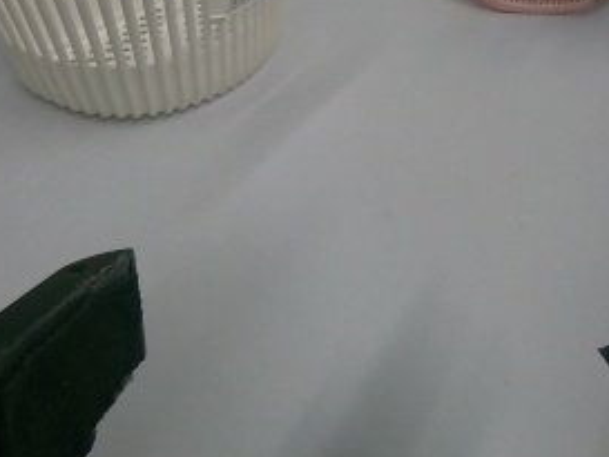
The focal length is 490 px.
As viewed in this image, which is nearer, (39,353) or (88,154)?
(39,353)

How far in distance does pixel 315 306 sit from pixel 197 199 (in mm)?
73

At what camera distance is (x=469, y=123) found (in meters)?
0.258

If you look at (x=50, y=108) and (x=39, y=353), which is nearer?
(x=39, y=353)

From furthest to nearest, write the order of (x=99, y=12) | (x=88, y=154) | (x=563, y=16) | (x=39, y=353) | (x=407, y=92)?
(x=563, y=16) > (x=407, y=92) > (x=88, y=154) > (x=99, y=12) > (x=39, y=353)

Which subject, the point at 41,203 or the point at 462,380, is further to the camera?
the point at 41,203

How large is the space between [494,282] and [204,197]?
0.129 meters

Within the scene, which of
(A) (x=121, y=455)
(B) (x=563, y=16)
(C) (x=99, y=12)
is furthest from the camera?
(B) (x=563, y=16)

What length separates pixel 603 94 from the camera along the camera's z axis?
0.931 ft

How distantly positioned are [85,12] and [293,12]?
0.518ft

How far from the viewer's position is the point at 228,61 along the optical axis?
9.42 inches

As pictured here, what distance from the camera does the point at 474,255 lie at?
0.664 ft

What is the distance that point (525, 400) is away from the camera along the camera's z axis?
0.536 feet

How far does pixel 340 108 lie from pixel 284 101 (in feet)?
0.098

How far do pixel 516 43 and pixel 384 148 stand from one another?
149 mm

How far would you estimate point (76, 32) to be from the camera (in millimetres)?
202

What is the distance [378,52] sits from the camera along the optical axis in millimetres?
296

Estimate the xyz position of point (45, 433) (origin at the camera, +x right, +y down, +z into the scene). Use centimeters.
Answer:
(-3.4, 2.7, 6.6)

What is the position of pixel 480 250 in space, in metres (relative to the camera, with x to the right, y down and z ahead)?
(0.076, 0.010, 0.204)

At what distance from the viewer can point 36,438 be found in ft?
0.210

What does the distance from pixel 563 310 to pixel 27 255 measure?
0.211m

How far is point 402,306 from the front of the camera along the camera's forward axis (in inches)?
7.29

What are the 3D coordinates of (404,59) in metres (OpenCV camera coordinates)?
(0.062, -0.104, 0.294)
